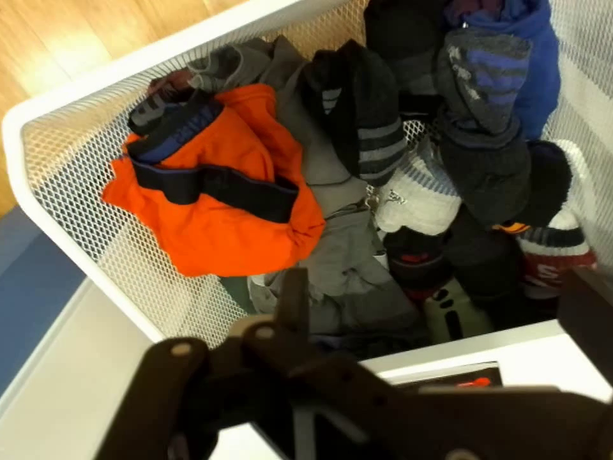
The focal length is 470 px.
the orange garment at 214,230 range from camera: 40.2 cm
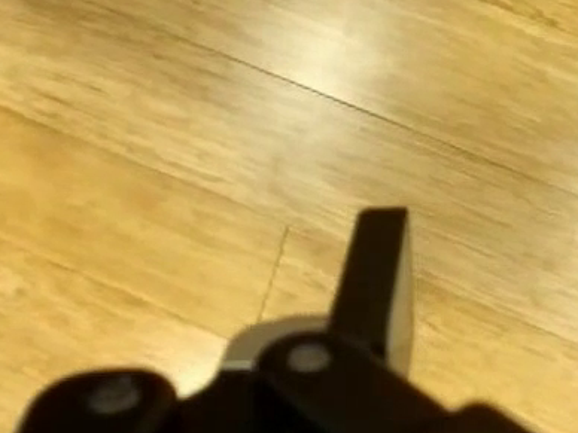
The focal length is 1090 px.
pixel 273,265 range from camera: 111.3 cm
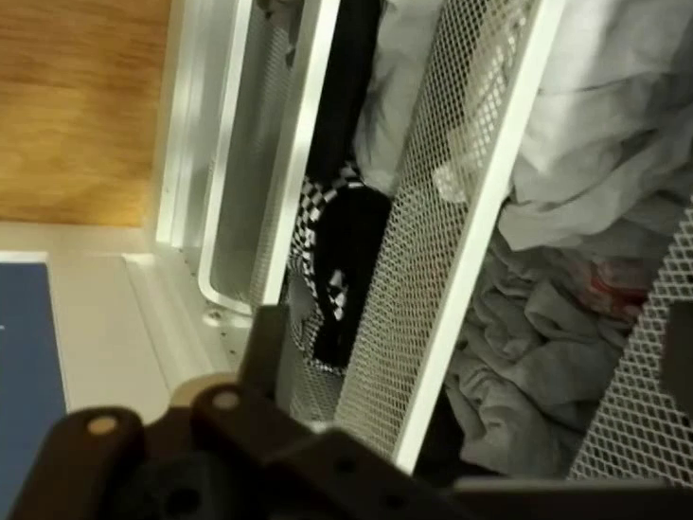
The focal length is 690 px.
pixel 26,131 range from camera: 81.0 cm
